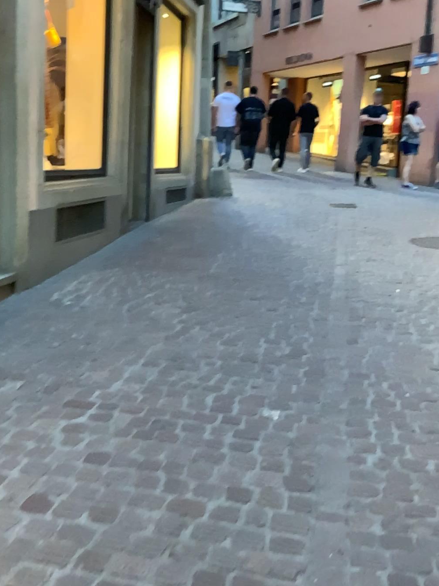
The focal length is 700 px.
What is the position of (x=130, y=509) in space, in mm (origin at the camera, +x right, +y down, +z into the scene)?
(-276, 674, 2197)

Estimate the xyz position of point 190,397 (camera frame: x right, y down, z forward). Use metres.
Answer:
(-0.13, 0.46, 3.08)

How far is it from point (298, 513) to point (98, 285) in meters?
2.84

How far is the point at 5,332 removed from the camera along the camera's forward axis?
378 centimetres

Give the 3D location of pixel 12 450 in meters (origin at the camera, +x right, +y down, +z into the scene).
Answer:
(-0.75, 0.57, 2.54)

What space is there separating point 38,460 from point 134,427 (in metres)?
0.42

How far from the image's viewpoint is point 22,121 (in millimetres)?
4394

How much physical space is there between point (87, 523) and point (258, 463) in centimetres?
68

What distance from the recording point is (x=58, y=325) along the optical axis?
3.94 meters

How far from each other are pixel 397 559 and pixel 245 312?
8.11 ft

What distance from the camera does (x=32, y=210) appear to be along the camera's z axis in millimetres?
4613

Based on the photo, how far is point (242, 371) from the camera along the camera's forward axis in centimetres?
342

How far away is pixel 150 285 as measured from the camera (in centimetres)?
484

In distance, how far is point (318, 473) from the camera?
2479 millimetres

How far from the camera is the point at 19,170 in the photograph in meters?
4.43

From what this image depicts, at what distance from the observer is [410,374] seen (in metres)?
3.45

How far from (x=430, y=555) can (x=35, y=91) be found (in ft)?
11.9
